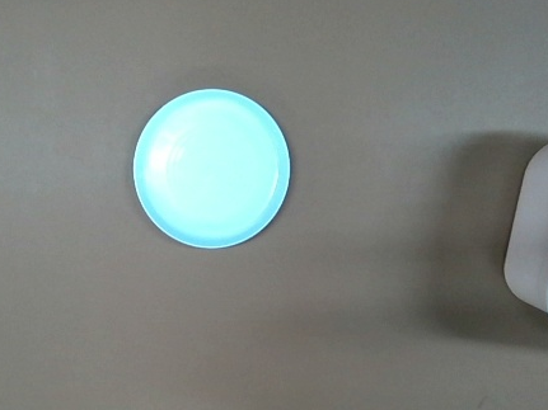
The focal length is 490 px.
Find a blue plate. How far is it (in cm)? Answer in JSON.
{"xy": [211, 159], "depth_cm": 58.9}
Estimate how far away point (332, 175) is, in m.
0.595
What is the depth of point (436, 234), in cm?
60.1
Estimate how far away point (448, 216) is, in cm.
59.7
